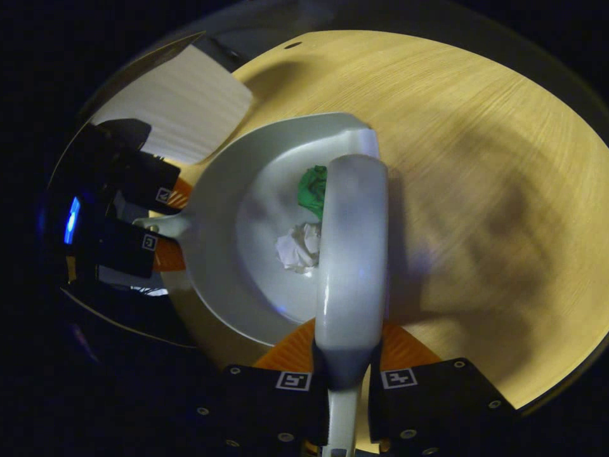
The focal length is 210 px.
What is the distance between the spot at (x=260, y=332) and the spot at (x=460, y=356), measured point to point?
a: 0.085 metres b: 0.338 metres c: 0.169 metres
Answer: c
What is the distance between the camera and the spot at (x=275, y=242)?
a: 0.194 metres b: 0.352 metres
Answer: a
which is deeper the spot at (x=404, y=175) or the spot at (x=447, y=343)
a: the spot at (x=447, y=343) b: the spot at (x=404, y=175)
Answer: b
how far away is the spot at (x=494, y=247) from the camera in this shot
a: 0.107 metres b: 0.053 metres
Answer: a
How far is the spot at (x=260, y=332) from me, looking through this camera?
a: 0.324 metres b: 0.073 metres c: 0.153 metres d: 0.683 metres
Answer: c
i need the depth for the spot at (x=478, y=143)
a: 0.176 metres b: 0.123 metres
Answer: b
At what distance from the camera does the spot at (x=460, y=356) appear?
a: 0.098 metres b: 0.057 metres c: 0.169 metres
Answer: a
